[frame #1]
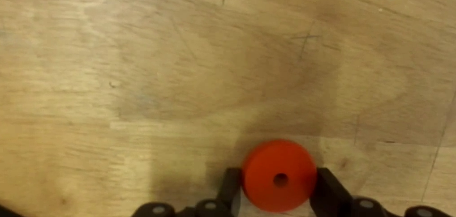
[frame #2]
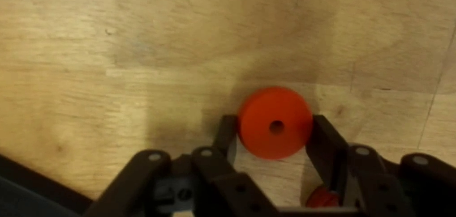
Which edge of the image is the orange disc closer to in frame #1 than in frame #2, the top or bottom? Bottom.
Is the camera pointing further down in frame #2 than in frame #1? Yes.
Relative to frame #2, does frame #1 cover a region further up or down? Up.
